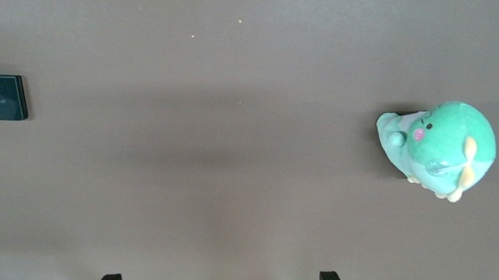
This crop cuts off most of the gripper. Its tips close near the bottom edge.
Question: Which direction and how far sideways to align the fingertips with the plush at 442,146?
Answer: 26.5 centimetres right

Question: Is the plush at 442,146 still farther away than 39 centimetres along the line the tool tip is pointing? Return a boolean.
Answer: false

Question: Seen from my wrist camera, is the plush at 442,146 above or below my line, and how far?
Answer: 4.3 centimetres up

